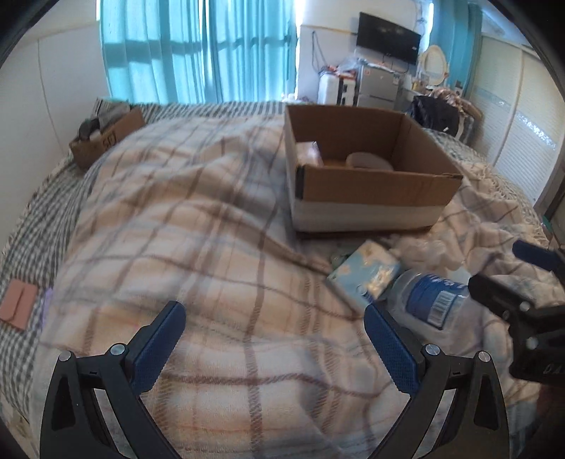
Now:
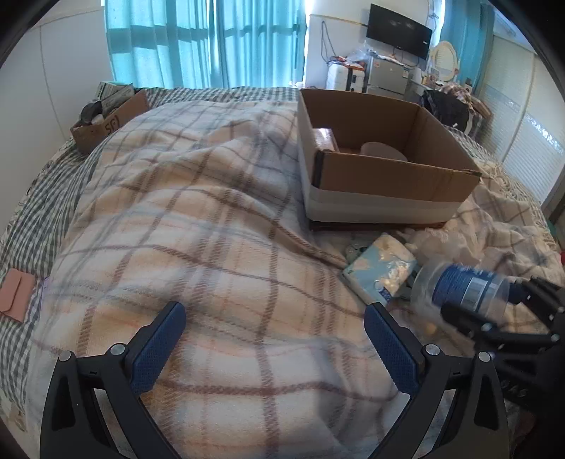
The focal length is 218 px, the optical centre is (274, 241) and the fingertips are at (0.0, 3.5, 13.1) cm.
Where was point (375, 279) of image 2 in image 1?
[358, 283]
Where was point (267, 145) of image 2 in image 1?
[256, 161]
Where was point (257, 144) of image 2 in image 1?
[246, 159]
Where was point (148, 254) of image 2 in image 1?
[147, 263]
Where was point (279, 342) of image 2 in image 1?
[266, 340]
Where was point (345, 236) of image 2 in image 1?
[331, 244]
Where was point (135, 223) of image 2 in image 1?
[135, 235]
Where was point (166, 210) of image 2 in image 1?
[163, 223]
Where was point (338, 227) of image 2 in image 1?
[323, 236]
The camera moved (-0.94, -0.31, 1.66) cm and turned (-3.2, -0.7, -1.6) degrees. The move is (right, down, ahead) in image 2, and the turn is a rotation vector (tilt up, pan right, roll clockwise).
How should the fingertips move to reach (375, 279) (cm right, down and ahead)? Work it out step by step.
Match in image 1: (358, 283)
Lens distortion: too large to triangulate
Estimated depth ≈ 18.3 cm
Right of the camera ≈ 9.3 cm
Down from the camera ≈ 3.5 cm
From the fingertips = (right, down, depth) − fingertips = (9.3, 3.5, 18.3) − (0.0, 3.5, 13.1) = (9.3, 0.0, 5.2) cm
Would closing now pinch that exact spot? no
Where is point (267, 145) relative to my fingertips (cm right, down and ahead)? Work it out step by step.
Match in image 1: (256, 161)
Lens distortion: small
Without the rotation = (256, 161) rotated by (3.2, 0.7, 1.6) degrees = (261, 147)
Shift in x = 261 − 267 = -6 px, too small to triangulate
Estimated depth ≈ 27.6 cm
Right of the camera ≈ -0.9 cm
Down from the camera ≈ -13.1 cm
From the fingertips = (right, down, depth) − fingertips = (-0.9, -13.1, 27.6) − (0.0, 3.5, 13.1) = (-0.9, -16.6, 14.5) cm
Would closing now pinch that exact spot? no
